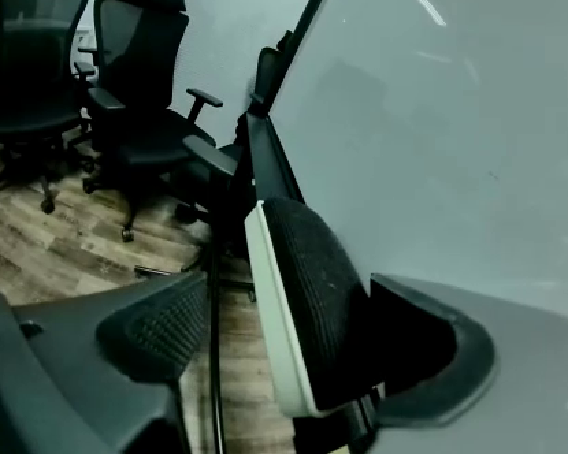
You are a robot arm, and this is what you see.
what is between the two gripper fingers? a black and white whiteboard eraser
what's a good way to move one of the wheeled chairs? roll it gently by its backrest
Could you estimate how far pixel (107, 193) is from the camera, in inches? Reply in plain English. Depth: 31.7 inches.
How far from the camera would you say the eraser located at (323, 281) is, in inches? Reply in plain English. The camera is 3.9 inches from the eraser located at (323, 281).
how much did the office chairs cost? i can't tell what the chairs cost from a photo.
